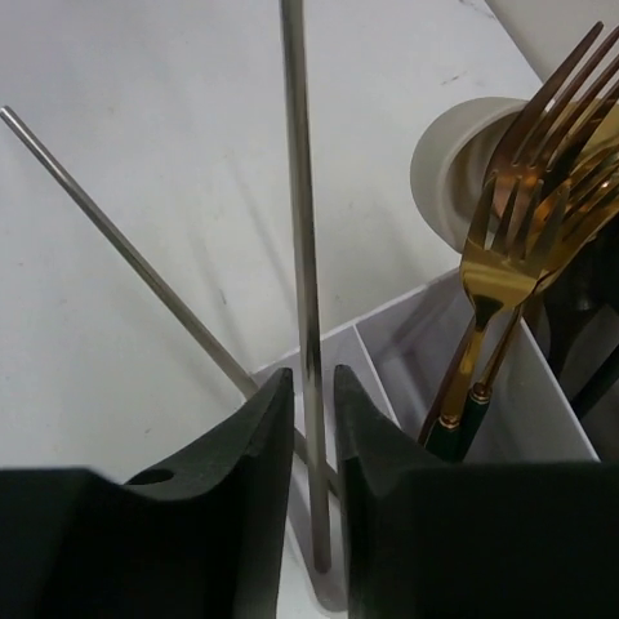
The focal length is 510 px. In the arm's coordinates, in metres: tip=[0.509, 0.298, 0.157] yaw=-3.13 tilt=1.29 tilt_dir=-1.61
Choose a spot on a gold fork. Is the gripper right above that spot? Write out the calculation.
Gold fork: pixel (501, 274)
Spot straight below the gripper: (289, 447)
Error right in the picture ≈ 0.054 m
Error up in the picture ≈ 0.029 m
Picture right, in the arm's axes = (cos(yaw), sin(yaw)) = (cos(-3.13), sin(-3.13)) = (-1.000, -0.012)
Picture up, in the arm's axes = (-sin(yaw), cos(yaw)) = (0.012, -1.000)
Move = error right × picture right + error up × picture up = 0.054 × (-1.000, -0.012) + 0.029 × (0.012, -1.000) = (-0.054, -0.030) m
Goal = tip + move = (0.509, 0.298) + (-0.054, -0.030) = (0.455, 0.268) m
Length of the move = √((-0.054)² + (-0.030)²) = 0.062 m
Lined up (within 0.02 m)? 0.062 ≥ 0.02, so no
